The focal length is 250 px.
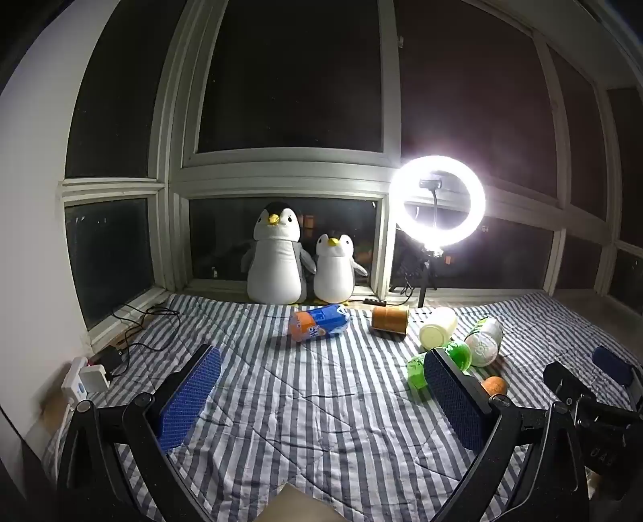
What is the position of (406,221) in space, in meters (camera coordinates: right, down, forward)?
(0.236, -0.148, 0.657)

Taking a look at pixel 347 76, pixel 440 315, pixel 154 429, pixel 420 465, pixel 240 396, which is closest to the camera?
pixel 154 429

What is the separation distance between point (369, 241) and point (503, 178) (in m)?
0.601

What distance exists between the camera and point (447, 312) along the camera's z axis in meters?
0.532

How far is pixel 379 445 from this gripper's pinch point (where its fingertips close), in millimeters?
262

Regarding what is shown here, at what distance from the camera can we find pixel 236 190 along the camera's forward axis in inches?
27.91

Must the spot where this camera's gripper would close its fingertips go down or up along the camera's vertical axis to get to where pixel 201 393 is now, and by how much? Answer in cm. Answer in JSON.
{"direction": "down", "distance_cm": 1.8}

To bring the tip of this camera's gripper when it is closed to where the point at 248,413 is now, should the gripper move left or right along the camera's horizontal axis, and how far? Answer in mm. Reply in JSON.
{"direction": "left", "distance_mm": 113}

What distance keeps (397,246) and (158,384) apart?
762mm

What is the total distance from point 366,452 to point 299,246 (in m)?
0.563

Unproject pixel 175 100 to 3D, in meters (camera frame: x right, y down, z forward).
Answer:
(-0.500, -0.591, 0.574)

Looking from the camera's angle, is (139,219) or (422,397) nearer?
(422,397)

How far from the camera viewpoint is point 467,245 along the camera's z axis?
81.7 cm

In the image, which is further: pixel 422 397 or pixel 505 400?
pixel 422 397

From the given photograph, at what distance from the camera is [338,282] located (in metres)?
0.716

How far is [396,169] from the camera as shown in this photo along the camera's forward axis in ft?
2.220

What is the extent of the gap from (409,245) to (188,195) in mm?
758

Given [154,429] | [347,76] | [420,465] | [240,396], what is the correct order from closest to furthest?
[154,429] → [420,465] → [240,396] → [347,76]

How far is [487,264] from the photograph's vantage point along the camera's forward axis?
84.0 cm

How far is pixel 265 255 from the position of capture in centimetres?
67.3

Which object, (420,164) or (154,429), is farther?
(420,164)

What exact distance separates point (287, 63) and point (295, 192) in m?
0.466

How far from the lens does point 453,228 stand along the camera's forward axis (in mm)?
633

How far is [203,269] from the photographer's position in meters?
0.839

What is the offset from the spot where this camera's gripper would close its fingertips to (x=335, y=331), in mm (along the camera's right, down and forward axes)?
(29, 95, 421)

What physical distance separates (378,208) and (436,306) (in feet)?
1.222

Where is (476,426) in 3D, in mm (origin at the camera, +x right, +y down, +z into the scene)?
(52, 52, 60)
